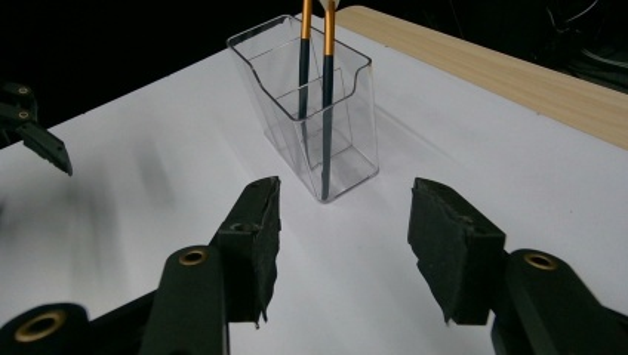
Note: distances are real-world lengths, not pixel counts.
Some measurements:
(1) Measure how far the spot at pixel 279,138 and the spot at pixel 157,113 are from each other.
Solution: 9.3 inches
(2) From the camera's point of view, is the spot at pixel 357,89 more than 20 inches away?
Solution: nope
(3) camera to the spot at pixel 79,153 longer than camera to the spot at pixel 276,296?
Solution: yep
